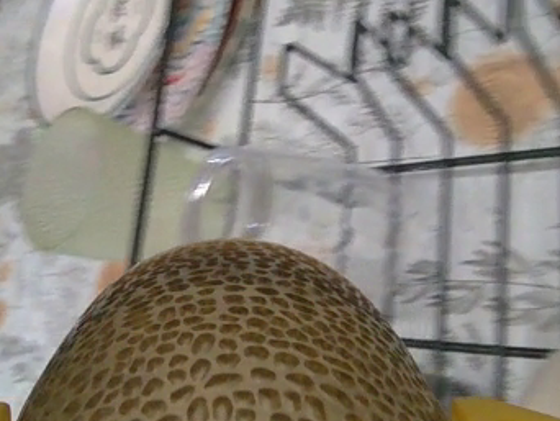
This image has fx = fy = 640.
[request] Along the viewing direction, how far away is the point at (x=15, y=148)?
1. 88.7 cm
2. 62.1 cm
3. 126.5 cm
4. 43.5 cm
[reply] 2.
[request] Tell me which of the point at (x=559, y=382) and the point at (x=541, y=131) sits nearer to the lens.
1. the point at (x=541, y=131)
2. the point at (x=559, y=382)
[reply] 2.
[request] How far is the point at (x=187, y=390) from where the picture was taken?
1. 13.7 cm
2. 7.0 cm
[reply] 2.
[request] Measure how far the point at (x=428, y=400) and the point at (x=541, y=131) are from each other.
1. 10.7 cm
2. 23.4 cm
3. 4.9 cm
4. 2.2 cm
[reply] 2.
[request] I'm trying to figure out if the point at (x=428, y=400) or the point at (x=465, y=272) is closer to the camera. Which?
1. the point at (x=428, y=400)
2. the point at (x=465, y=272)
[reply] 1.
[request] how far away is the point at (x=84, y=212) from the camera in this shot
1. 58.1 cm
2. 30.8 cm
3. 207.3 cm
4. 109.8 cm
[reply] 2.
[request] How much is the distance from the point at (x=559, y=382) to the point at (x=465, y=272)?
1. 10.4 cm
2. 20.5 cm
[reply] 1.
